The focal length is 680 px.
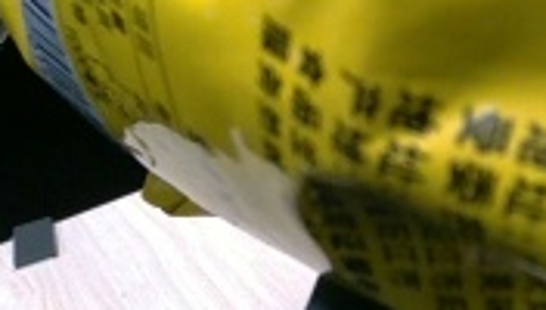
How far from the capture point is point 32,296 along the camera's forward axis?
0.36 meters

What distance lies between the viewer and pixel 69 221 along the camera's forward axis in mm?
428

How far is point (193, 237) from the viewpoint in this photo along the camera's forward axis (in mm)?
387

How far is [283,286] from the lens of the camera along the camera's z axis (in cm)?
33.0
